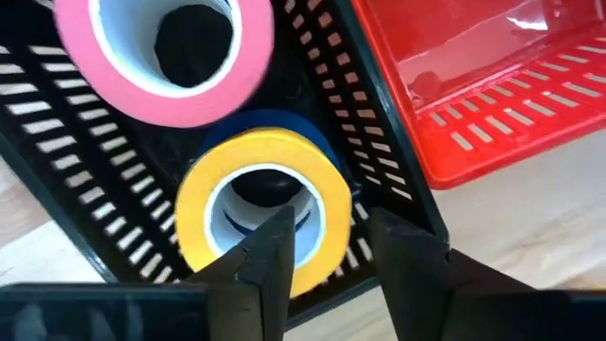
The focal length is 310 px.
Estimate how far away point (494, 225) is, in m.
0.176
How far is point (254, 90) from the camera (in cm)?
9.7
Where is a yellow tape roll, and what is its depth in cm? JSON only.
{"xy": [268, 148], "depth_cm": 10.2}
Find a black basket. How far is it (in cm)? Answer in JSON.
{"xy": [99, 164], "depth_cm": 11.6}
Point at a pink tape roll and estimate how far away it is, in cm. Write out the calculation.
Location: (108, 27)
Endpoints: (75, 63), (267, 63)
Apparent span = 267 - 75 = 192 px
True span ≈ 5.7 cm
Distance from the camera = focal length · true span / apparent span = 310 · 5.7 / 192 = 9.2 cm
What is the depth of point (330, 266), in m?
0.113
